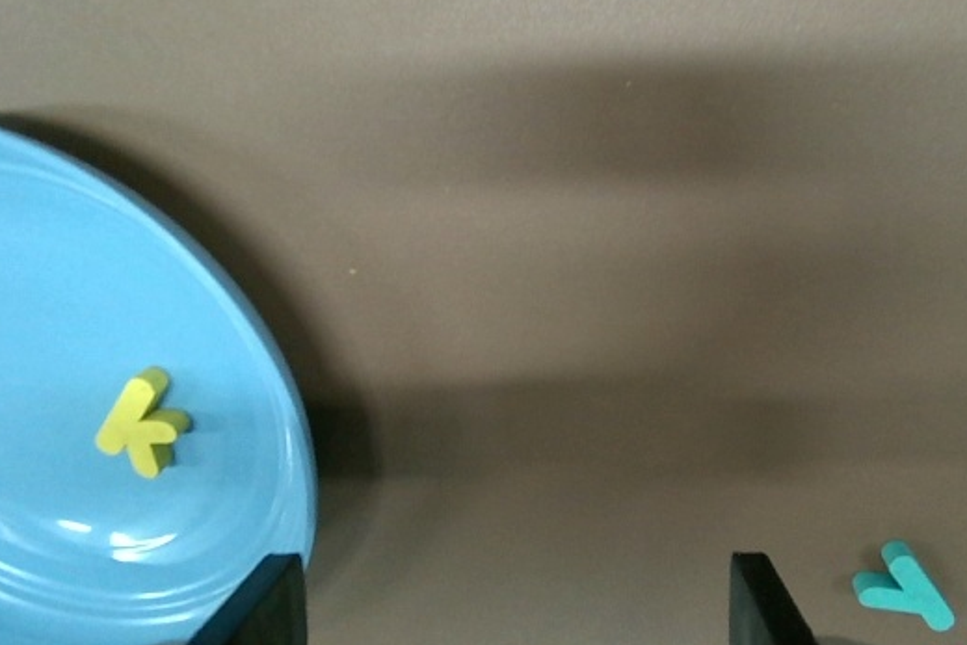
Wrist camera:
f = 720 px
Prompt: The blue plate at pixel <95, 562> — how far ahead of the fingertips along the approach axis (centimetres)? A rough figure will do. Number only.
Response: 8

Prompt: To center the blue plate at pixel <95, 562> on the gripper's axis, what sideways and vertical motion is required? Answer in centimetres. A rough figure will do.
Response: left by 16, down by 4

